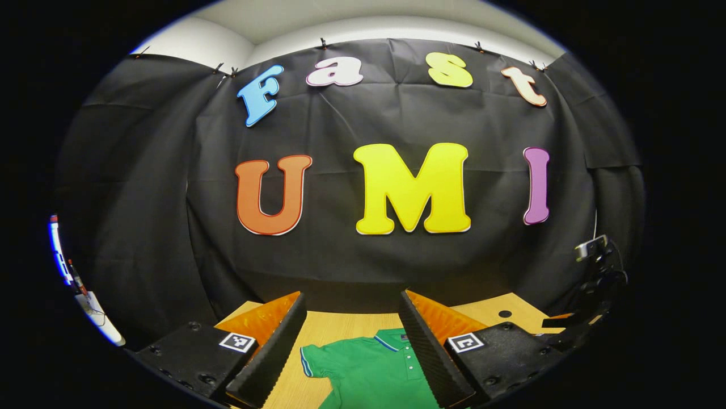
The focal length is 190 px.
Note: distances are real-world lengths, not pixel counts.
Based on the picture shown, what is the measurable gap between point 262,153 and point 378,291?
53.9 cm

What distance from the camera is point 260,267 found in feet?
1.450

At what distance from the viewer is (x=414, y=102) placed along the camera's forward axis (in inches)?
16.98

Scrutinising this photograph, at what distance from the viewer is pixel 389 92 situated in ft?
1.423

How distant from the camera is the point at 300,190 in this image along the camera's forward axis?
1.456 feet

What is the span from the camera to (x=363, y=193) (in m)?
0.437

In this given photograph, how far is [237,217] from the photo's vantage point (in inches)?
17.61

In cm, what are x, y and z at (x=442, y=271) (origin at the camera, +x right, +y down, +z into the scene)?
(20.7, 18.7, 40.9)

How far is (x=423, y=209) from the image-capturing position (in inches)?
16.24

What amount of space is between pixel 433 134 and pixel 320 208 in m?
0.369

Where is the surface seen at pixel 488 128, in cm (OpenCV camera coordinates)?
(39.8, -28.0, 41.6)

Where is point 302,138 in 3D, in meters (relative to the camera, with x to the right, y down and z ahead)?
(-0.162, -0.214, 0.445)

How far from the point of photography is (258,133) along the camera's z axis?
0.447 metres

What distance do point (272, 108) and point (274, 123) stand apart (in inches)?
2.66

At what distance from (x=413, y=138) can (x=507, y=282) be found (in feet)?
1.939

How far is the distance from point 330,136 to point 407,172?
0.742 ft

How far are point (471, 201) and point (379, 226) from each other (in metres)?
0.249

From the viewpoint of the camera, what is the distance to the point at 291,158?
44.4 centimetres
